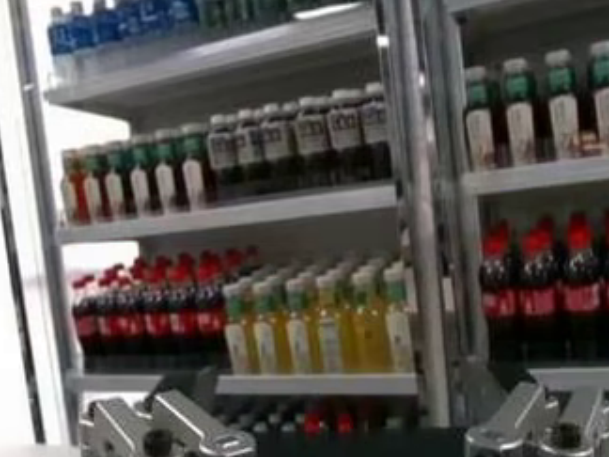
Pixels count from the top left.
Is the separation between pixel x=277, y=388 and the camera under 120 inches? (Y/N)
Y.
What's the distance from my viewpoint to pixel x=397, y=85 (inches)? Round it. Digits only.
41
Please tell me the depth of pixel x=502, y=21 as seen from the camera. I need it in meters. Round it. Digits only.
1.24
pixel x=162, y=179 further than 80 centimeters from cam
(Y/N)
Y.
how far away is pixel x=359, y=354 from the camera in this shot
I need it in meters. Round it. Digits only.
1.23
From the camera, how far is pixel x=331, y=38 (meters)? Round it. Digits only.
1.24
